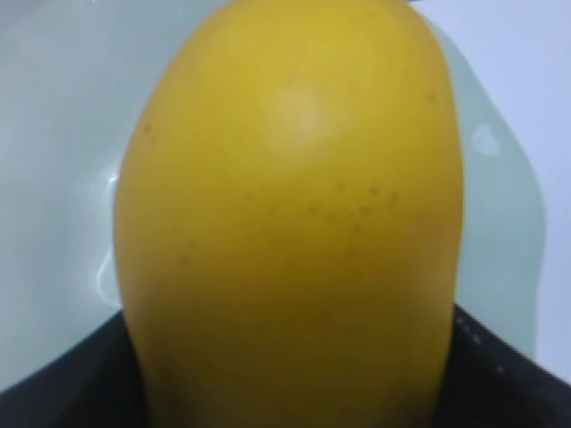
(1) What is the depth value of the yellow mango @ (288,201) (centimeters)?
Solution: 7cm
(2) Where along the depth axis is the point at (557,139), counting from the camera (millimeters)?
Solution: 247mm
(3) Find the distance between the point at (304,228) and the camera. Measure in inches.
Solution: 3in
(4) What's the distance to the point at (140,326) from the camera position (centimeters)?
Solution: 9cm
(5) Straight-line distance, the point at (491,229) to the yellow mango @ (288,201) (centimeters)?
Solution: 19cm
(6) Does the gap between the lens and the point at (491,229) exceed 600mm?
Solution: no
